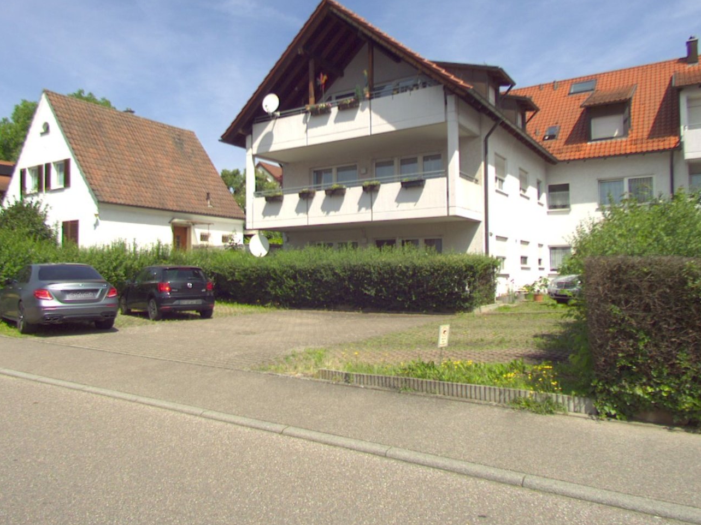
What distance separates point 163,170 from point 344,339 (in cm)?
1959

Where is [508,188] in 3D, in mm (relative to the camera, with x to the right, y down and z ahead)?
(5741, -2648, 20461)

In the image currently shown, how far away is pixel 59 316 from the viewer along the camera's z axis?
10268 mm

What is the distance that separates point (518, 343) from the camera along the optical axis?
31.3 feet

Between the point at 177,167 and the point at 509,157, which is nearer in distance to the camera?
the point at 509,157

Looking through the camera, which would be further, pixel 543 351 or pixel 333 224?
pixel 333 224

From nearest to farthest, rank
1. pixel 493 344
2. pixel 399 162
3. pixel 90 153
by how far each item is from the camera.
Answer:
pixel 493 344, pixel 399 162, pixel 90 153

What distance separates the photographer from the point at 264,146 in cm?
1962

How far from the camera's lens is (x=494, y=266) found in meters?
15.6

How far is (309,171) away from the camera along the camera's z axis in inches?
843

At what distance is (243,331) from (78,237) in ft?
45.6

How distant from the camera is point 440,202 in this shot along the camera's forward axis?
16.2 meters

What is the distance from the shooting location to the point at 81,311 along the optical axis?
34.7 feet

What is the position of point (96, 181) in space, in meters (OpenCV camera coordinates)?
(-10.84, -3.36, 22.38)

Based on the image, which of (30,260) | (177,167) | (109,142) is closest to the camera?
(30,260)

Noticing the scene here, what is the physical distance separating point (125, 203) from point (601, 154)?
20785 millimetres

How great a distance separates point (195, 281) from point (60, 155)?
13.7 m

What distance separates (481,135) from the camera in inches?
704

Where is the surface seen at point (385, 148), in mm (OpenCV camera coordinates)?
(1211, -3936, 19400)

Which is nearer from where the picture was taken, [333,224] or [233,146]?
[333,224]

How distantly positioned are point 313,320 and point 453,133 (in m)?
6.63

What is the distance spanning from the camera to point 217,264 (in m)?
20.3

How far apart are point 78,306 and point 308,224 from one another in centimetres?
920
